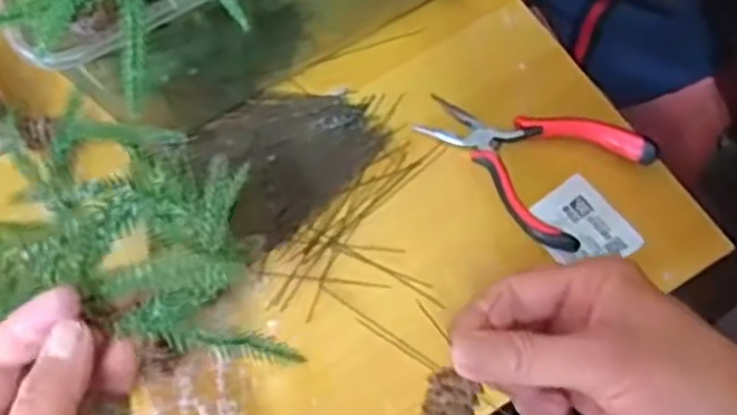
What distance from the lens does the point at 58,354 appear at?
0.269 m

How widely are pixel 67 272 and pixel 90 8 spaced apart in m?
0.136

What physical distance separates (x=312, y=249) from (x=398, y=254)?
0.170 ft

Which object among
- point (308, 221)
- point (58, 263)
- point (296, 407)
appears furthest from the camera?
point (308, 221)

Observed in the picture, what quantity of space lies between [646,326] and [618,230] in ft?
0.631

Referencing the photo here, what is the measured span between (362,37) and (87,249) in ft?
0.917

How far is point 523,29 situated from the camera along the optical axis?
52.4 centimetres

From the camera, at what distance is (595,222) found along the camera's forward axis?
0.471 meters

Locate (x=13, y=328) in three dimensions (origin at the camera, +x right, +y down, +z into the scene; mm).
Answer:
(-124, 42, 279)

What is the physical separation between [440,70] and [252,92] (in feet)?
0.409

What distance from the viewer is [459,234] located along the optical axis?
0.468 m

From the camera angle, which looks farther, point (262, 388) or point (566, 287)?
point (262, 388)

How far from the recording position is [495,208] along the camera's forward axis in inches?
18.55

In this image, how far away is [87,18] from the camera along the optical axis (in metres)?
0.367

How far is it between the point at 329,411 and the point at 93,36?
22.9 centimetres

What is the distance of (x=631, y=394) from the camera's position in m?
0.283

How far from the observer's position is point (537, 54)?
0.515m

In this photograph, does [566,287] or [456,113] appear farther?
[456,113]

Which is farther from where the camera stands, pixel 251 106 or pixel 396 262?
pixel 251 106

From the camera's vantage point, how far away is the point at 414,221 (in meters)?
0.476

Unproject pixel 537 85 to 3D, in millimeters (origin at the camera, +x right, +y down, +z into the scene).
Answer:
(111, -80, 510)

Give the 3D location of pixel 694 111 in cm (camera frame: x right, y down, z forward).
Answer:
(36.1, -10.7, 85.9)

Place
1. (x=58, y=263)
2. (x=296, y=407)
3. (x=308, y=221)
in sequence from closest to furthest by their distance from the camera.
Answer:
(x=58, y=263)
(x=296, y=407)
(x=308, y=221)
